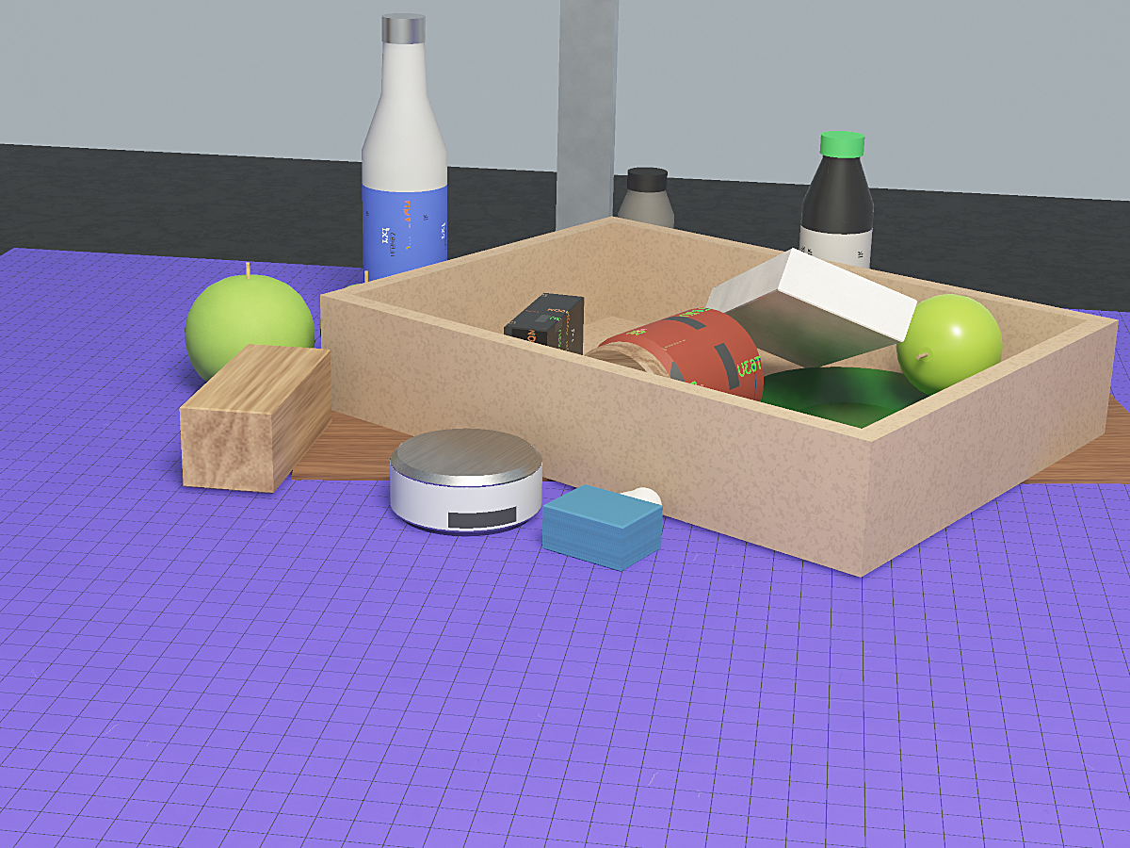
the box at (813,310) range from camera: 112 cm
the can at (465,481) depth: 102 cm
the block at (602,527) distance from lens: 99 cm
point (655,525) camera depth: 101 cm
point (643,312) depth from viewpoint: 140 cm
